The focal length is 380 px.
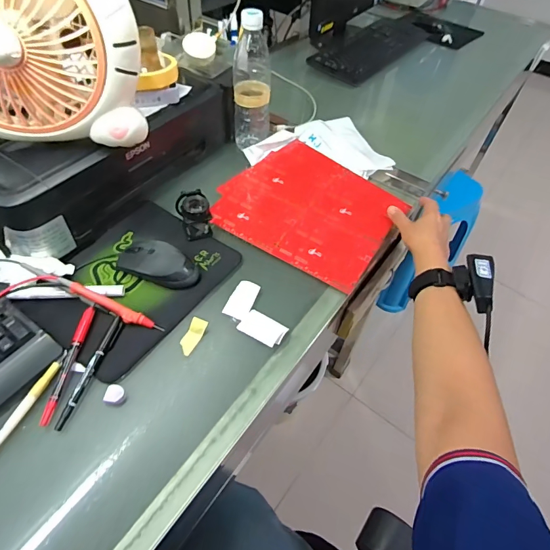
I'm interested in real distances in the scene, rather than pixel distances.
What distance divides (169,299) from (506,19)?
70.09 inches

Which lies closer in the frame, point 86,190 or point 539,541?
point 539,541

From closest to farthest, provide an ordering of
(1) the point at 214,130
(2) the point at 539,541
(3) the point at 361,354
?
(2) the point at 539,541
(1) the point at 214,130
(3) the point at 361,354

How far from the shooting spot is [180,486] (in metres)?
0.38

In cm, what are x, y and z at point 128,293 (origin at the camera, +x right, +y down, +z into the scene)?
(-19.3, 2.5, 49.9)

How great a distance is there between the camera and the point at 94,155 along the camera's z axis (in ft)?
1.61

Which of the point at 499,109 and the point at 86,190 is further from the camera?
the point at 499,109

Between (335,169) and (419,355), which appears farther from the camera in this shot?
(335,169)

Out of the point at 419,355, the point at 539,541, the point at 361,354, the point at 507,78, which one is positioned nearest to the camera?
the point at 539,541

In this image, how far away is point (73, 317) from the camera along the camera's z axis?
0.49 m

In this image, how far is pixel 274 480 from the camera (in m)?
0.99

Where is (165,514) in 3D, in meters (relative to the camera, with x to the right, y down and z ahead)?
(-0.104, 0.227, 0.360)

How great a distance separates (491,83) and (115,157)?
5.476 feet

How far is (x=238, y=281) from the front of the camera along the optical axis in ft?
1.73

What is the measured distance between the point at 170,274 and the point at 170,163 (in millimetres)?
223

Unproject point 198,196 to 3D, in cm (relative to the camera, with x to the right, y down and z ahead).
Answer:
(-11.0, -11.3, 54.7)

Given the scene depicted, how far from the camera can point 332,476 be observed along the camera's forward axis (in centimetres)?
95.6

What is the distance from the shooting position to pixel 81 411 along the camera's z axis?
0.41m

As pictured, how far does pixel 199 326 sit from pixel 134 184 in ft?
0.85

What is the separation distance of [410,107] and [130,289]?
66.75 inches

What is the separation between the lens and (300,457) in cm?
103.9

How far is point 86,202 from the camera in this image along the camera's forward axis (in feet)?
1.67

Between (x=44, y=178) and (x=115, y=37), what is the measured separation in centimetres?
18.2
